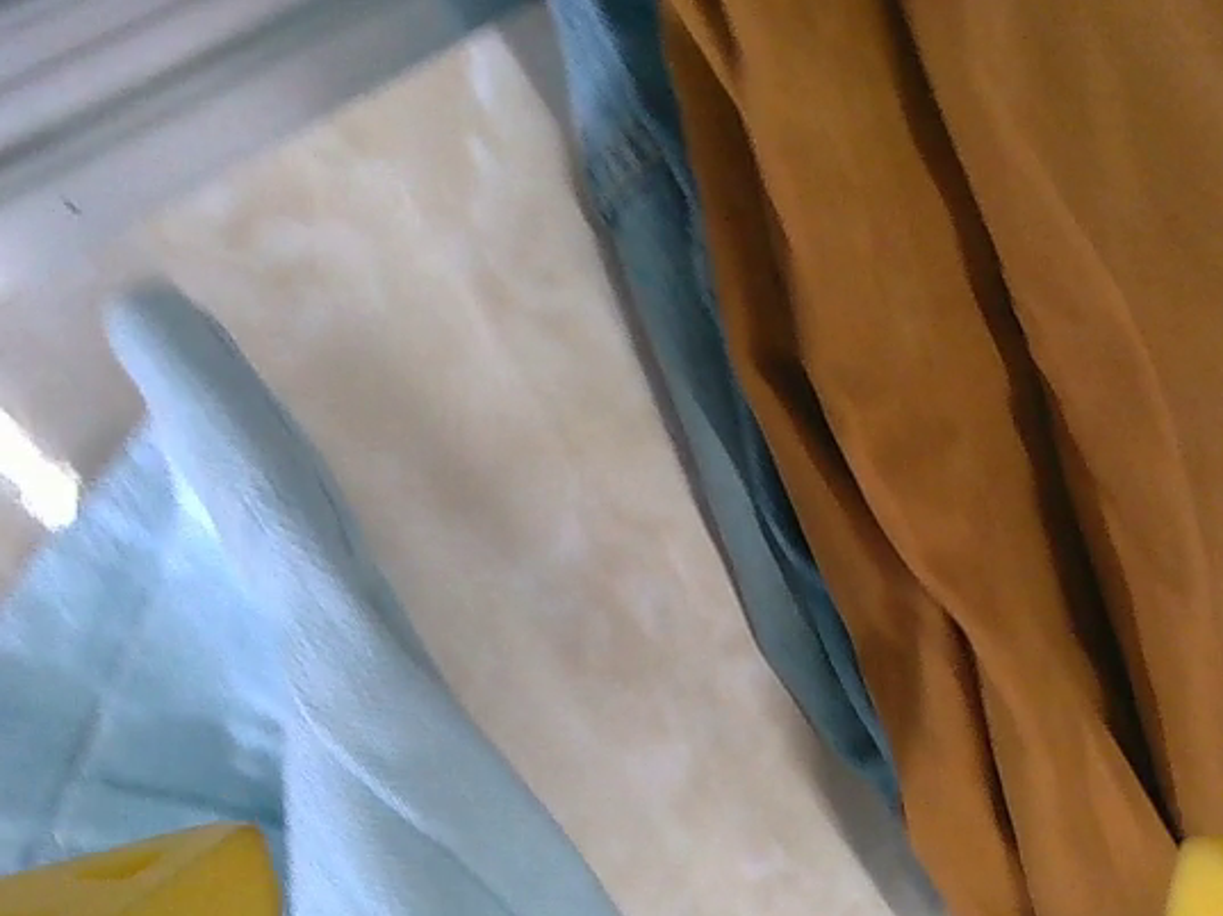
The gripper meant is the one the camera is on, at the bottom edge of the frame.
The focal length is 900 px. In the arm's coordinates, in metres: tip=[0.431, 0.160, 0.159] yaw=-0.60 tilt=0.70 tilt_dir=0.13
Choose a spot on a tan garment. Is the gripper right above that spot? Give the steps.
Tan garment: at (1089, 274)
Where the gripper would land: (494, 741)
Error right in the image ≈ 0.117 m
Error up in the image ≈ 0.092 m
Image right, in the arm's axes = (cos(yaw), sin(yaw)) = (cos(-0.60), sin(-0.60)) = (0.825, -0.565)
Image up, in the arm's axes = (-sin(yaw), cos(yaw)) = (0.565, 0.825)
Move = error right × image right + error up × image up = 0.117 × (0.825, -0.565) + 0.092 × (0.565, 0.825) = (0.149, 0.010) m
Goal = tip + move = (0.431, 0.160) + (0.149, 0.010) = (0.580, 0.170) m
Length of the move = √(0.149² + 0.010²) = 0.149 m
Lined up (within 0.02 m)? 0.149 ≥ 0.02, so no
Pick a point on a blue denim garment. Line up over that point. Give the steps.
Blue denim garment: at (634, 160)
Where the gripper would land: (494, 741)
Error right in the image ≈ 0.043 m
Error up in the image ≈ 0.124 m
Image right, in the arm's axes = (cos(yaw), sin(yaw)) = (cos(-0.60), sin(-0.60)) = (0.825, -0.565)
Image up, in the arm's axes = (-sin(yaw), cos(yaw)) = (0.565, 0.825)
Move = error right × image right + error up × image up = 0.043 × (0.825, -0.565) + 0.124 × (0.565, 0.825) = (0.106, 0.078) m
Goal = tip + move = (0.431, 0.160) + (0.106, 0.078) = (0.537, 0.238) m
Length of the move = √(0.106² + 0.078²) = 0.132 m
Lined up before the move (within 0.02 m)? 0.132 ≥ 0.02, so no
